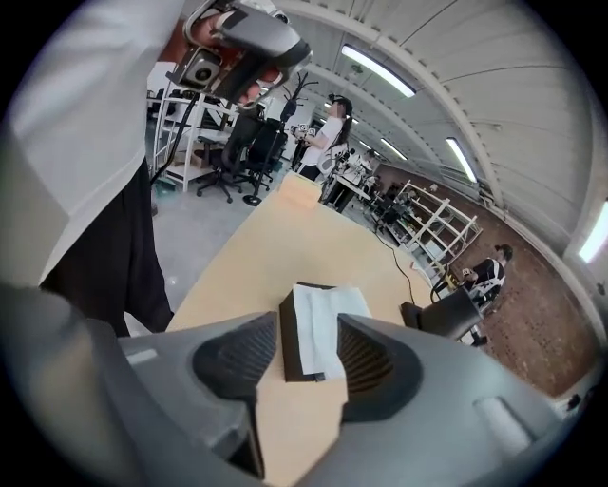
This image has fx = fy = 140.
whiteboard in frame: no
distance from camera to the spot at pixel column 253, row 230: 0.32 m
camera depth of the pale sheet: 0.14 m
